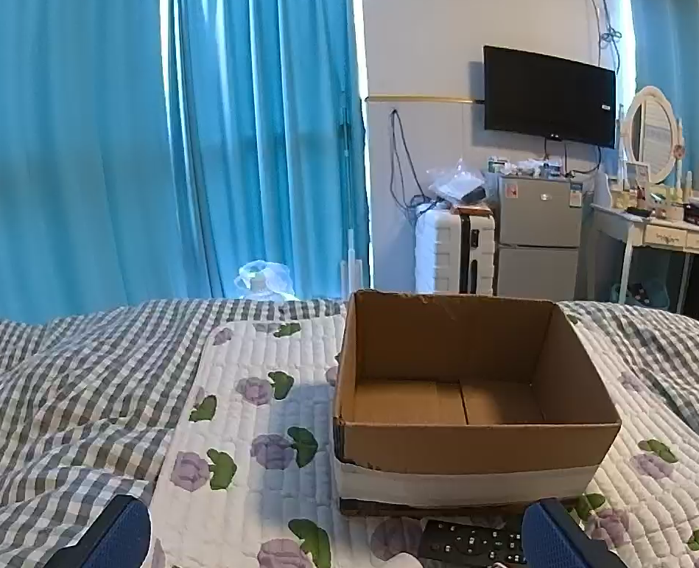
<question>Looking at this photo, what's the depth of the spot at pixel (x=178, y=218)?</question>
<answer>I'd say 2150 mm.</answer>
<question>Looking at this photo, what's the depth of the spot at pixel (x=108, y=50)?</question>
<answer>I'd say 1386 mm.</answer>
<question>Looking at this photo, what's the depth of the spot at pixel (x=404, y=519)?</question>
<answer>I'd say 336 mm.</answer>
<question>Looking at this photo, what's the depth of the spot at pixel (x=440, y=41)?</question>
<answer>I'd say 1978 mm.</answer>
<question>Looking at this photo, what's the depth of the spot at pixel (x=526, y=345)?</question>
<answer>I'd say 462 mm.</answer>
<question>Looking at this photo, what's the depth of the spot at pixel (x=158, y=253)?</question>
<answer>I'd say 1897 mm.</answer>
